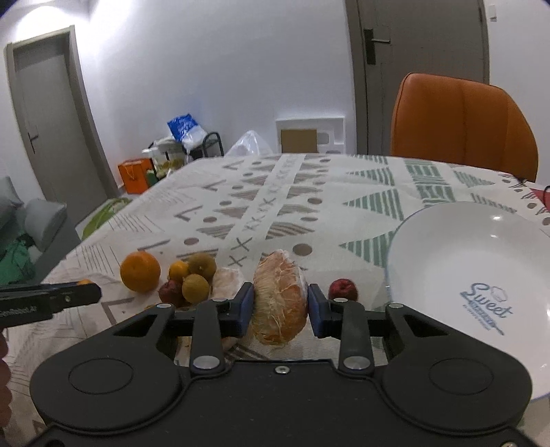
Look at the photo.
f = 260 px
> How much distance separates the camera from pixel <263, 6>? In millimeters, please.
approximately 1175 millimeters
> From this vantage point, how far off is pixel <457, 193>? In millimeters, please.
approximately 297 millimeters
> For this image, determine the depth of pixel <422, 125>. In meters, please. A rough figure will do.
approximately 0.53 meters
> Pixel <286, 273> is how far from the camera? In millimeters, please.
approximately 138 millimeters
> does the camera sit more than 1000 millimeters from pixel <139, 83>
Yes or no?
yes
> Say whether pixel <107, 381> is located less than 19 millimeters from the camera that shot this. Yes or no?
no
